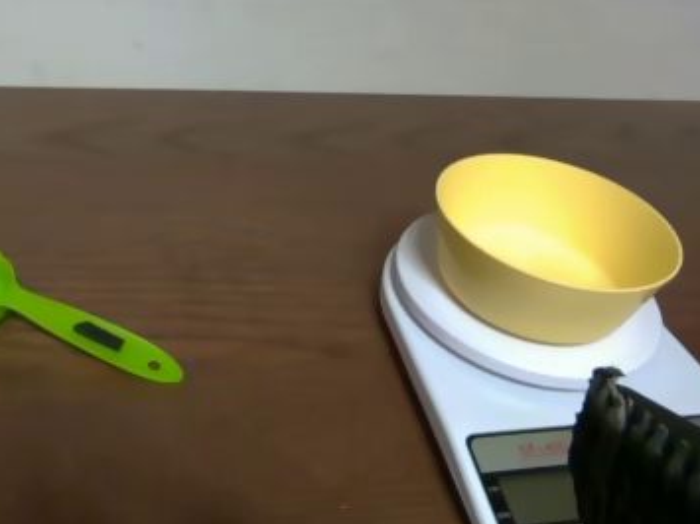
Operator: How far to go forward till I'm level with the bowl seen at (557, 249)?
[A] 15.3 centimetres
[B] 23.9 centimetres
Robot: [B]
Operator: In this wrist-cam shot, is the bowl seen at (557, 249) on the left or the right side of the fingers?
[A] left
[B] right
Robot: [B]
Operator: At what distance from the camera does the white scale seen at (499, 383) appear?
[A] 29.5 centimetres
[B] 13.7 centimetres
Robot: [A]
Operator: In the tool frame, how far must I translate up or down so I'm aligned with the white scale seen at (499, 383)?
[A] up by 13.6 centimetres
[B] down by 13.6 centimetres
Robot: [B]
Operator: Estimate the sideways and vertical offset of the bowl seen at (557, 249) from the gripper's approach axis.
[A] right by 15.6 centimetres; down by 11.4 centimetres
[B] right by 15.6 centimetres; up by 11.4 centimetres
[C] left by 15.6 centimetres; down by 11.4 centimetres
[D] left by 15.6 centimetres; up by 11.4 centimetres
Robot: [A]
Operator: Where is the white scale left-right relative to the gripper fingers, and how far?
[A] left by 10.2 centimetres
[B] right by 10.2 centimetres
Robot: [B]
